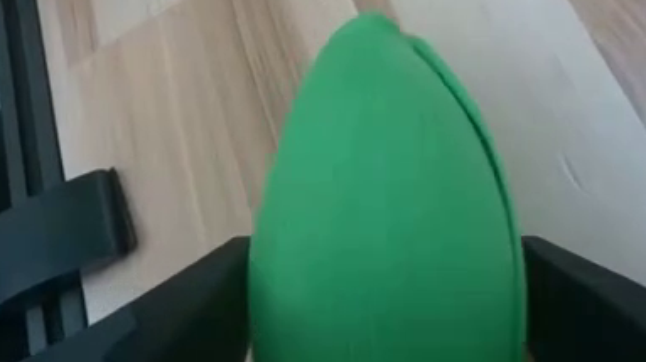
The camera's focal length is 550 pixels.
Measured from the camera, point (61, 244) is 14.4 cm away.
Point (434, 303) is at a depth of 7.6 cm.
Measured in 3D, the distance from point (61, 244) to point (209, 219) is 4.1 cm.
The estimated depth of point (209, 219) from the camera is 14.0 cm.
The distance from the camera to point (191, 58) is 15.3 cm.
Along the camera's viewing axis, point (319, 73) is 9.5 cm out.
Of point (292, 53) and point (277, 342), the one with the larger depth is point (292, 53).
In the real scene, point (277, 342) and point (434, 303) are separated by 2.5 cm, point to point.
